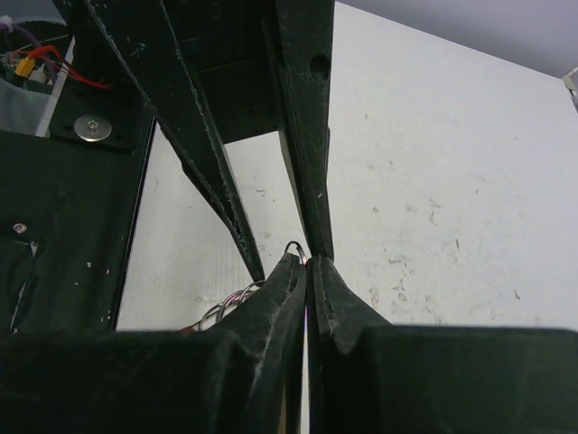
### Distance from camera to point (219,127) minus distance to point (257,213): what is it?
-23.8cm

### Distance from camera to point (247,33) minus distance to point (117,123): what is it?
-24.1cm

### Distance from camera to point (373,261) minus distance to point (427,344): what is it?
37.0cm

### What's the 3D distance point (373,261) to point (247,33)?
30.6cm

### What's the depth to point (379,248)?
41.3cm

